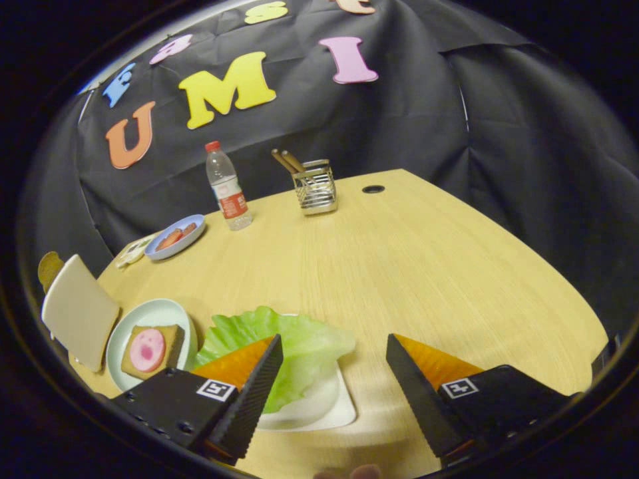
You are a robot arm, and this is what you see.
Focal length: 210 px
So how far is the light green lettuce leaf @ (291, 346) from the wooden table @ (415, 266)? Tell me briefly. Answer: Straight line: 188 mm.
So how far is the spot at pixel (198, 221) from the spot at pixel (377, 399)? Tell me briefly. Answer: Straight line: 659 mm.
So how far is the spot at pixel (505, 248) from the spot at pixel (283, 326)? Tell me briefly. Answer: Straight line: 329 mm.
